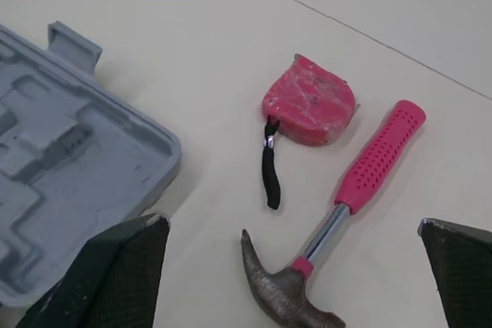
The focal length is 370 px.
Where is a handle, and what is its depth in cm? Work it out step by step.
Pixel: (366, 174)
Edge pixels: (366, 147), (393, 165)
Size in pixels = √((393 − 366)² + (165 − 147)²) = 32 px
Physical size ≈ 2.1 cm
Depth = focal length × physical size ÷ size in pixels = 370 × 2.1 ÷ 32 = 24.3 cm
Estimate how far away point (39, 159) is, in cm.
21.0
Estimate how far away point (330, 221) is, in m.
0.218
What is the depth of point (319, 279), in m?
0.213
